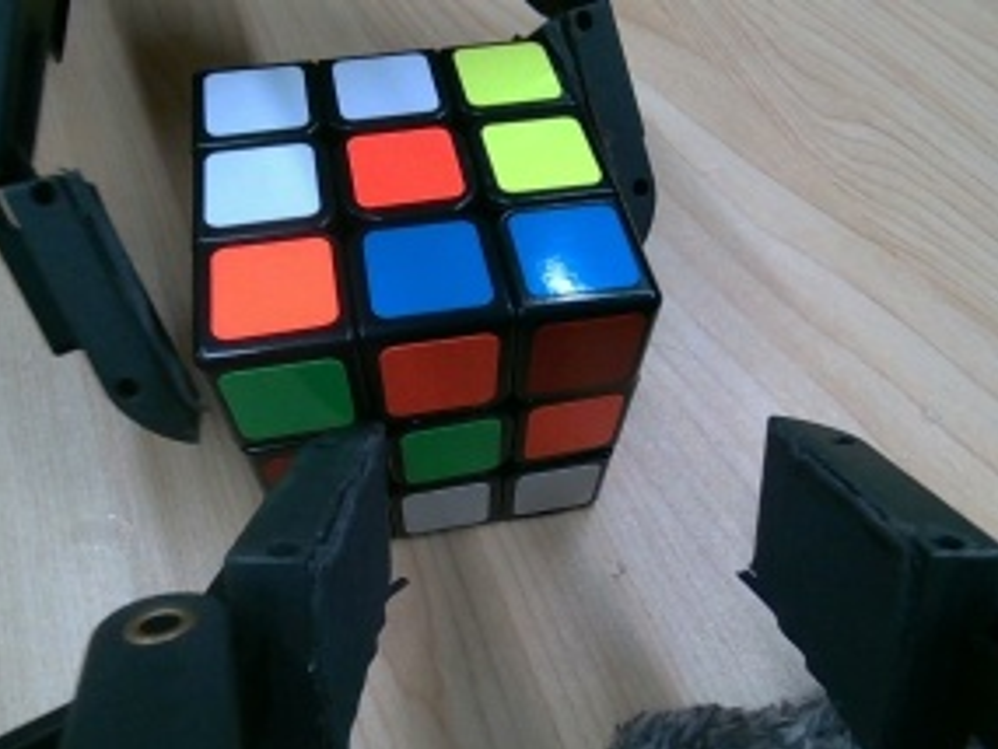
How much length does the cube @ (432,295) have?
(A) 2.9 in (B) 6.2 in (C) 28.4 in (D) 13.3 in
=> A
